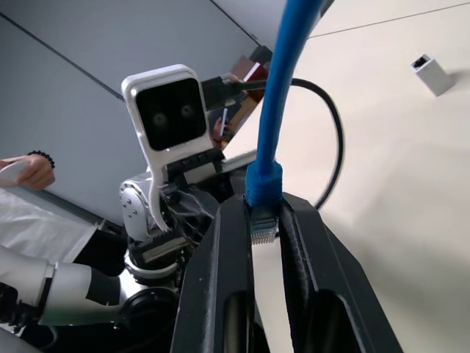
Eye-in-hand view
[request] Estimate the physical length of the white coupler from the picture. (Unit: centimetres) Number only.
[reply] 4.0
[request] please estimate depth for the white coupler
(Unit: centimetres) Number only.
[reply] 24.4
